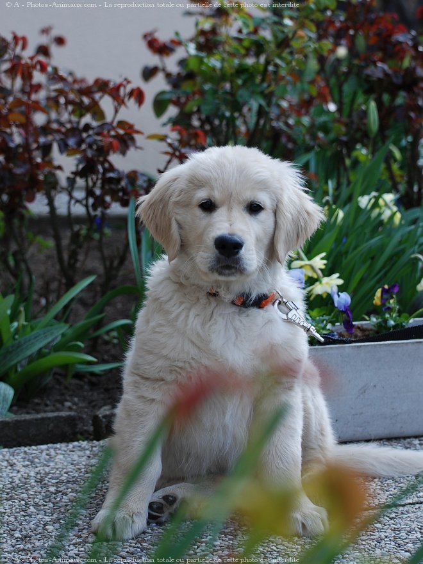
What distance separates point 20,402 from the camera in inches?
135

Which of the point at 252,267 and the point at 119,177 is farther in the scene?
the point at 119,177

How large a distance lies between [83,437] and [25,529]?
40.0 inches

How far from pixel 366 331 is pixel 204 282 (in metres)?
1.29

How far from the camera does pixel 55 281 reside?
499 centimetres

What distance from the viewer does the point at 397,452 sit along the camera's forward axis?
262 cm

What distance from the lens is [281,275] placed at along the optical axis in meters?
2.52

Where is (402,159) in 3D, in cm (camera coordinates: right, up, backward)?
(145, 93, -520)

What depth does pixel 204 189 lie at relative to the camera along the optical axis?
89.9 inches

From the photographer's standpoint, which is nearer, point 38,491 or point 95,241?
point 38,491

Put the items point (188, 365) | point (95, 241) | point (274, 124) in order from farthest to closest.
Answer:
point (95, 241), point (274, 124), point (188, 365)

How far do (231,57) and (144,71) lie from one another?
58cm

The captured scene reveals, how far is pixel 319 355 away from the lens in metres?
2.89

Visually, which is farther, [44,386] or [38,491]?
[44,386]

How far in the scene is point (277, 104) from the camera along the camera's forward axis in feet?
15.2

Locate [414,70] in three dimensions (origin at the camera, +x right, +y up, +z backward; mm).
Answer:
(1334, 1391, -4500)

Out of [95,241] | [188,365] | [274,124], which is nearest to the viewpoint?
[188,365]

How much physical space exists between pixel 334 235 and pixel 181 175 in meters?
1.26

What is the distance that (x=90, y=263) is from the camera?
546 centimetres

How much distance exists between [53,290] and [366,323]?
243 centimetres

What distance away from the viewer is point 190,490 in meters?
2.29

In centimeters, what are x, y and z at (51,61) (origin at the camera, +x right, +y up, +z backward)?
(-141, 196, -607)

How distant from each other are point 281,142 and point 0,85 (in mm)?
1942
